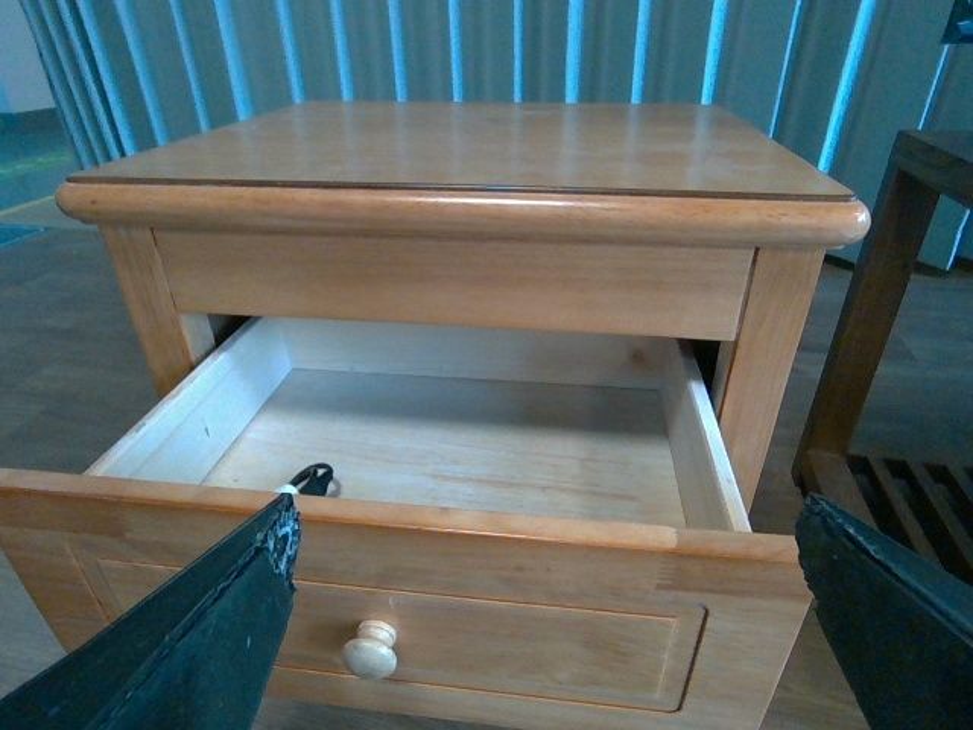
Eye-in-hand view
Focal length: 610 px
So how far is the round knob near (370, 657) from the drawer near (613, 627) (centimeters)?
About 10.7 cm
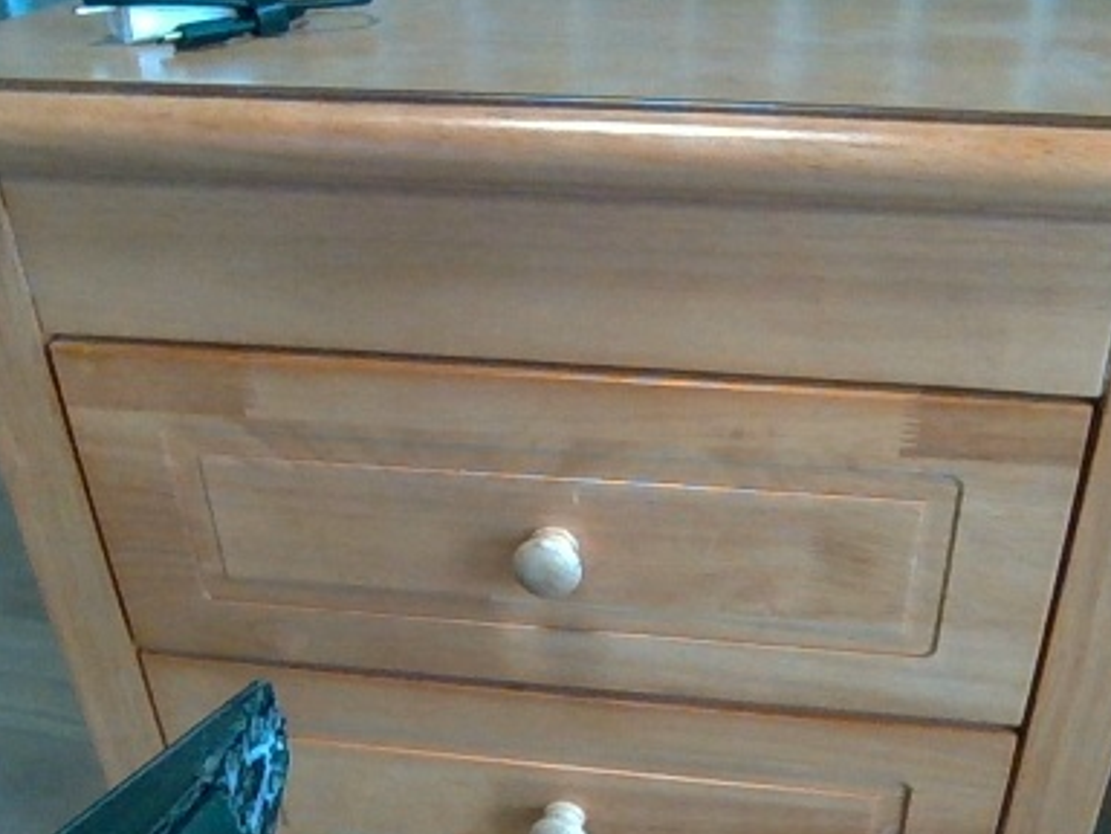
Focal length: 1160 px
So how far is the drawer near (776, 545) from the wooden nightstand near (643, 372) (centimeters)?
About 8.3 cm
